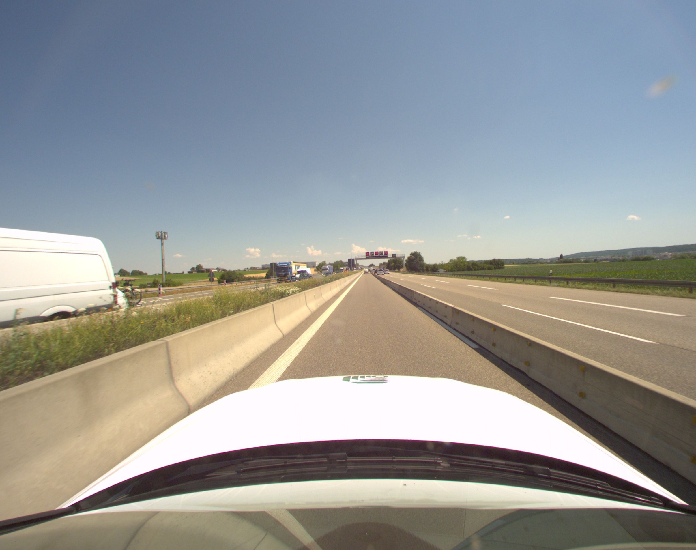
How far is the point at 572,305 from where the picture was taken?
10.7 metres

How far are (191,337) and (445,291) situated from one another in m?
18.0

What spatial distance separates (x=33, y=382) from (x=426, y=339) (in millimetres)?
5627

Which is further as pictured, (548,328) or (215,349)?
(548,328)

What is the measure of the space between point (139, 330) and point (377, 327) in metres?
5.22

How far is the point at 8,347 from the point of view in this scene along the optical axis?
3.00 m

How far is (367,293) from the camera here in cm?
1844

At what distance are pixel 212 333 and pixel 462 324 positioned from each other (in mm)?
5293

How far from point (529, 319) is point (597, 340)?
2691 mm

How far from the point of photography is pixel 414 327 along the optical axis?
7.35 m

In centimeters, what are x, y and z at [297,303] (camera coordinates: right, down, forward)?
(-156, 88, 899)

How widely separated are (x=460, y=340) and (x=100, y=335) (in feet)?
19.2

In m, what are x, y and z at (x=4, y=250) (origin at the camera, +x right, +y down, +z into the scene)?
(-6.64, -0.47, 5.78)

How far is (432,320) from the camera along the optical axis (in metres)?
8.39

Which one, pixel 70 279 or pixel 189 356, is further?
pixel 70 279

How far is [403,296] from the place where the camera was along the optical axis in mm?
15781

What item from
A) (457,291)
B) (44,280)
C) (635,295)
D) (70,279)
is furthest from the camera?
(457,291)

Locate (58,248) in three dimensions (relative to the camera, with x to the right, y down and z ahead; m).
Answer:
(-6.63, -0.60, 6.78)

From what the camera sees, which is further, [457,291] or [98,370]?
[457,291]

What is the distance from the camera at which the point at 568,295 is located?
47.7 feet

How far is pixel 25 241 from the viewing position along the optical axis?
242 inches

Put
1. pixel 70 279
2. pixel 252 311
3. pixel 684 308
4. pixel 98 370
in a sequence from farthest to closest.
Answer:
1. pixel 684 308
2. pixel 70 279
3. pixel 252 311
4. pixel 98 370

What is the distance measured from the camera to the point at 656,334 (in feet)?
19.4
